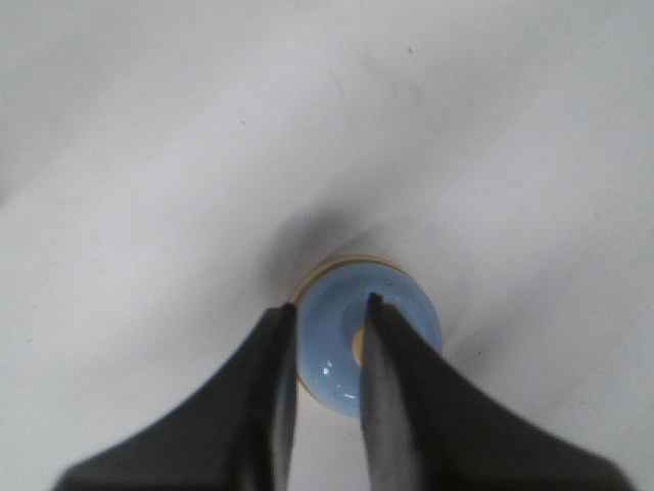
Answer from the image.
[request] How far back from the lens is point (x=124, y=51)? Answer in a sentence.
[reply] Point (x=124, y=51) has a depth from the camera of 0.205 meters.
[request] how far apart point (x=371, y=449) and point (x=47, y=313)
Answer in a sentence.
[reply] The 3D distance between point (x=371, y=449) and point (x=47, y=313) comes to 0.152 meters.
[request] Would point (x=161, y=153) be more than 0.1 meters from the camera in this shot? (Y/N)
[reply] Y
[request] Estimate depth: point (x=565, y=124). Answer in a sentence.
[reply] The camera sees point (x=565, y=124) at a depth of 0.225 meters.
[request] Check: point (x=382, y=189) nearer than 0.4 meters to camera? (Y/N)
[reply] Y
[request] Point (x=565, y=124) from point (x=382, y=189), distance? Answer in a sentence.
[reply] The estimated distance from point (x=382, y=189) to point (x=565, y=124) is 0.088 meters.
